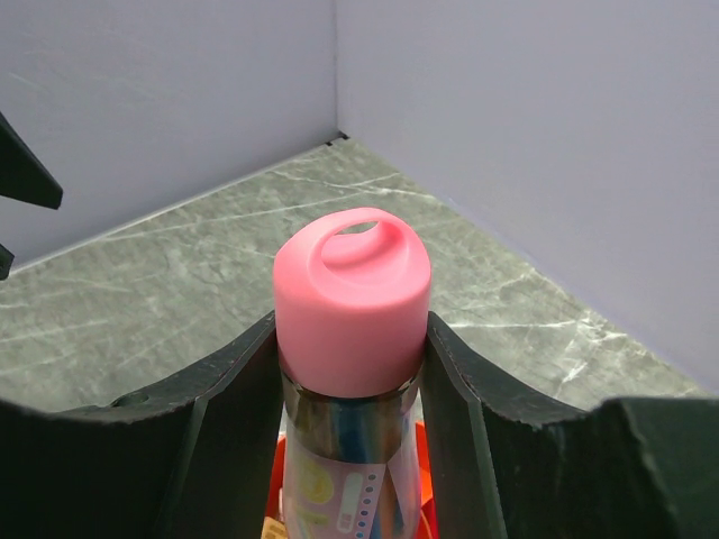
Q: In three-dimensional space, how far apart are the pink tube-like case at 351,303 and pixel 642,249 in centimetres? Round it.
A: 36 centimeters
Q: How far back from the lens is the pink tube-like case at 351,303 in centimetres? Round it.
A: 10 centimeters
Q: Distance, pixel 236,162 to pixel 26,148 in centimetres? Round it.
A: 40 centimeters
